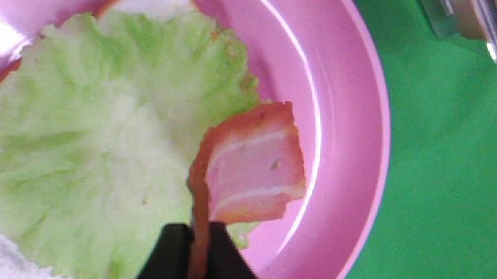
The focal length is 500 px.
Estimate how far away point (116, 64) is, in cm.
18.2
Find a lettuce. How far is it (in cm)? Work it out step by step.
Position in the image: (106, 140)
Edge pixels: (27, 255), (183, 14)
Span in the image = sqrt((183 - 27)^2 + (255 - 14)^2) = 287 px
Real span: about 11.1 cm
Distance = focal length * real span / span in the image = 500 * 11.1 / 287 = 19.3 cm
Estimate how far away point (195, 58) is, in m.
0.19
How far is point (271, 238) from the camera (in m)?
0.23
